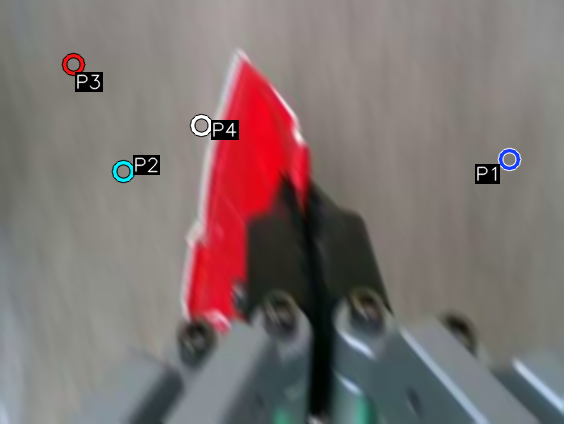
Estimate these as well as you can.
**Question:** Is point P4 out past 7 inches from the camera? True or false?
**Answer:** True

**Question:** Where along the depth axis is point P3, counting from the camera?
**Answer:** 12.0 inches

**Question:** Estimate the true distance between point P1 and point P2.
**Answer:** 9.5 inches

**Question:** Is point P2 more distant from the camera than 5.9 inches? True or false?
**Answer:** True

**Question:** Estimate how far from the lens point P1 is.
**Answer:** 8.7 inches

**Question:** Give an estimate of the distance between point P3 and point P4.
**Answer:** 4.6 inches

